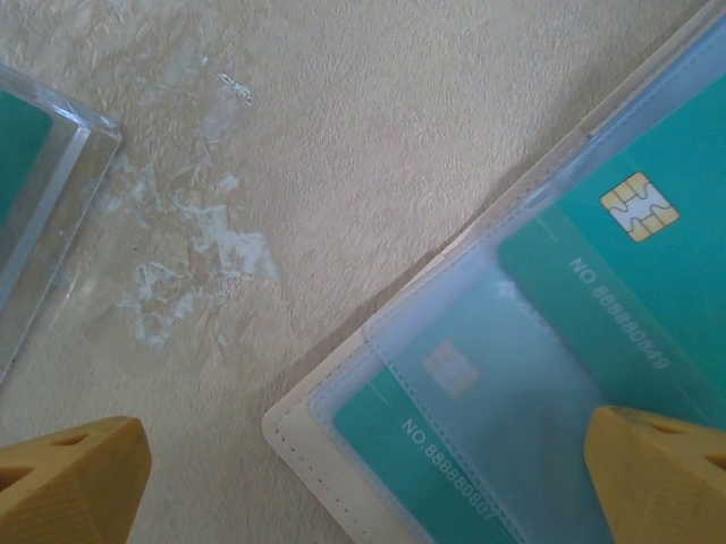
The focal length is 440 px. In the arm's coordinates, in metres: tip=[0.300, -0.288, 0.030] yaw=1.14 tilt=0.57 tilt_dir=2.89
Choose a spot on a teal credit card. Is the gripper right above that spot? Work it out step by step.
Teal credit card: at (621, 263)
Where the gripper would land: (365, 421)
Error right in the picture ~ 0.052 m
Error up in the picture ~ 0.035 m
Picture right, in the arm's axes = (cos(yaw), sin(yaw)) = (cos(1.14), sin(1.14)) = (0.418, 0.909)
Picture up, in the arm's axes = (-sin(yaw), cos(yaw)) = (-0.909, 0.418)
Move = error right * picture right + error up * picture up = 0.052 * (0.418, 0.909) + 0.035 * (-0.909, 0.418) = (-0.010, 0.062) m
Target = tip + move = (0.300, -0.288) + (-0.010, 0.062) = (0.290, -0.226) m
Distance to move = sqrt((-0.010)**2 + 0.062**2) = 0.063 m
Lined up (within 0.02 m)? 0.063 >= 0.02, so no
